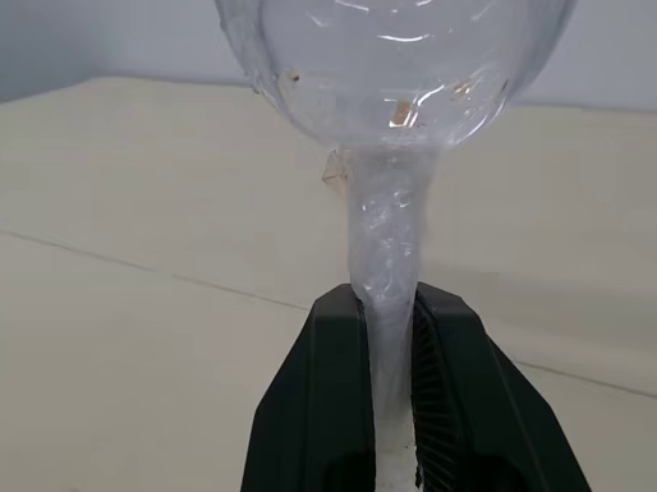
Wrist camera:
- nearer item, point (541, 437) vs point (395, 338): point (541, 437)
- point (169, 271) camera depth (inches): 10
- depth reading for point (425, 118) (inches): 4
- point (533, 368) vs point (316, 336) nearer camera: point (316, 336)
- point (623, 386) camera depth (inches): 7
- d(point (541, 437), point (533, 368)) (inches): 5
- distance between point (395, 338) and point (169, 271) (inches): 8
